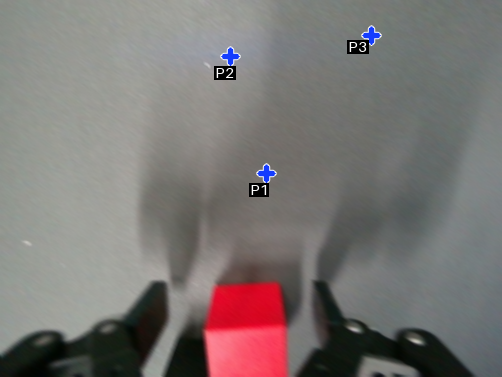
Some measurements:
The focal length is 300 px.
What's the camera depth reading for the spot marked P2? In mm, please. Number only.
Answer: 133
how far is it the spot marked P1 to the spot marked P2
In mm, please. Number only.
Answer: 55
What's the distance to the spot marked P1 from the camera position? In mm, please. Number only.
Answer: 145
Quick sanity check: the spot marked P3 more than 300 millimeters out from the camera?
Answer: No.
